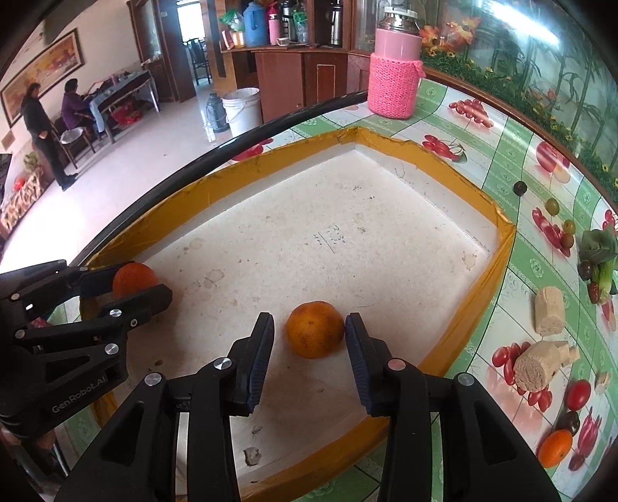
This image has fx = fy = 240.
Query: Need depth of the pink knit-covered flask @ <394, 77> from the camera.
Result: 244 mm
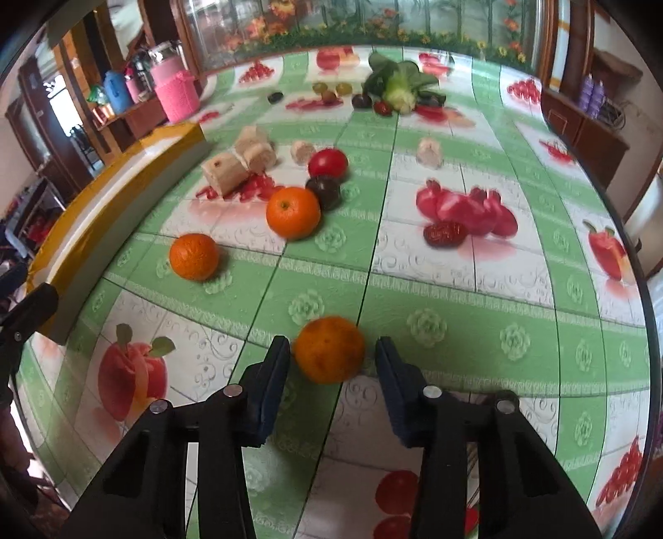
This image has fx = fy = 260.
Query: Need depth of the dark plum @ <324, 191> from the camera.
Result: 165 mm
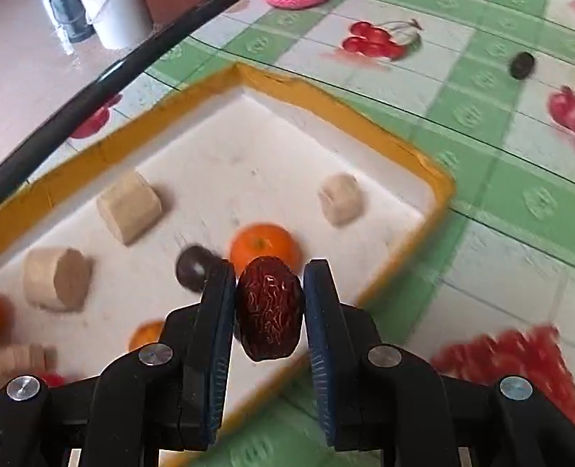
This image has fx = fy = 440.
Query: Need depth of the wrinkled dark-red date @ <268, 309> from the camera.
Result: 117 mm
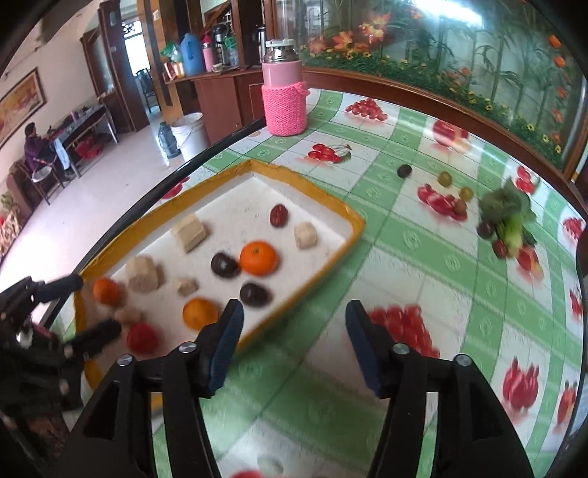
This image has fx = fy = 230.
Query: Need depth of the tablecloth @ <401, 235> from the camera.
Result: 239 mm
